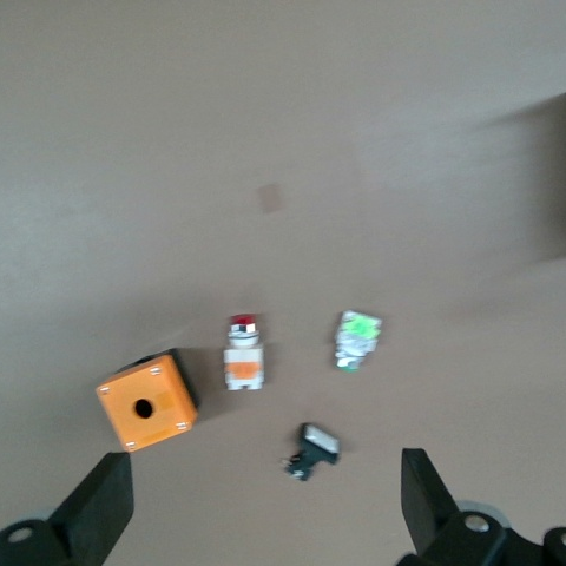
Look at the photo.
the orange box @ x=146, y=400 distance (gripper tips) (millimeters): 352
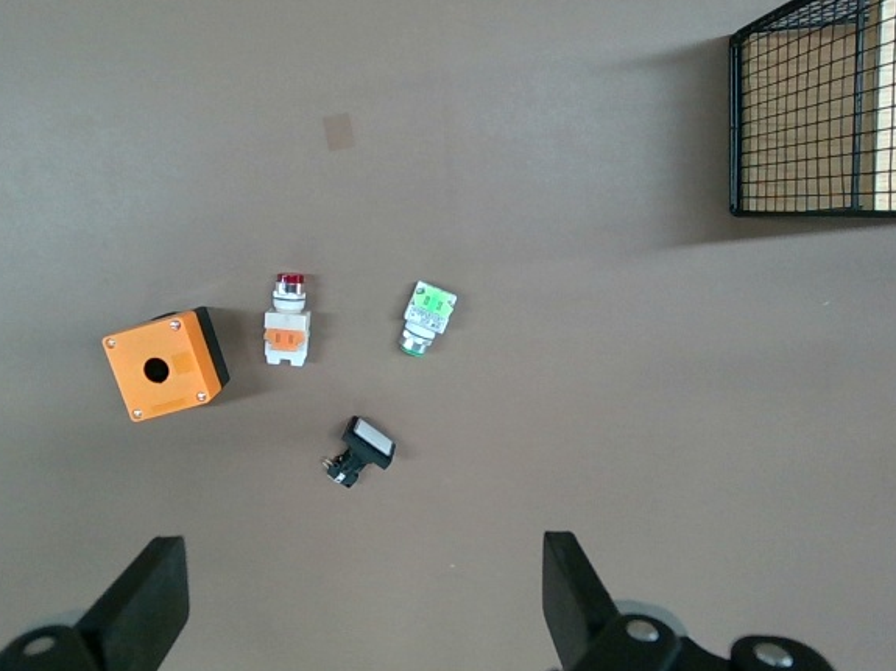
the orange box @ x=169, y=366 distance (gripper tips) (millimeters): 387
